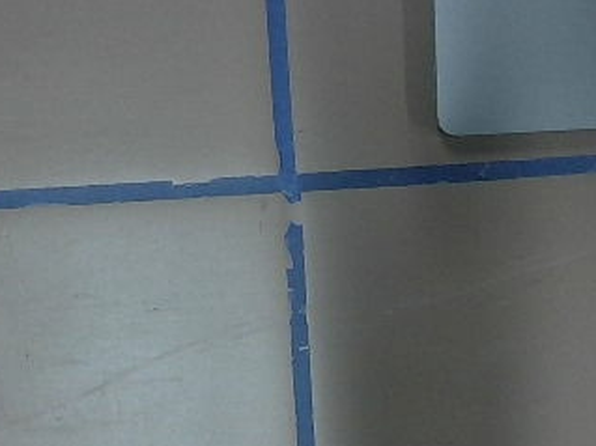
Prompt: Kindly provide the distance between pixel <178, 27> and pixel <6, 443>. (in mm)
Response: 252

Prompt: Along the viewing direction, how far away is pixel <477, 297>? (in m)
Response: 0.476

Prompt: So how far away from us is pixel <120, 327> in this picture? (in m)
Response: 0.481

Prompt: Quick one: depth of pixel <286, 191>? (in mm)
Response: 474

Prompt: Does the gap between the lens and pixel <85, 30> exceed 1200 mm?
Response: no

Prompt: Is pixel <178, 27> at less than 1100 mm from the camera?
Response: yes

